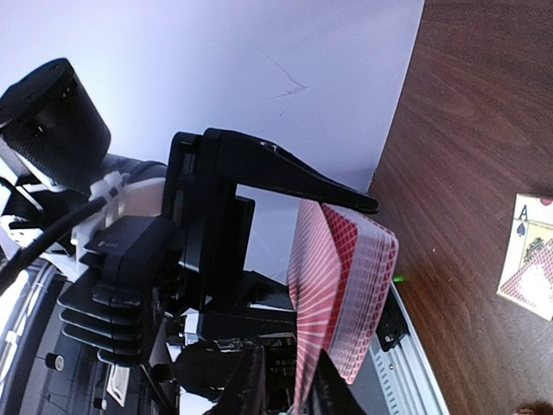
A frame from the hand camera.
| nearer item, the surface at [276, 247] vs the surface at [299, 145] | The surface at [299, 145]. |
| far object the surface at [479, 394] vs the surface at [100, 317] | The surface at [479, 394]. |
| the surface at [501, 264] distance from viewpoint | 22.5 cm. |
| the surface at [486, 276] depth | 24.2 cm. |
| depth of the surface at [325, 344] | 10.1 cm. |
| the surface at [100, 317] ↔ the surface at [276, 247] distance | 60.8 cm. |
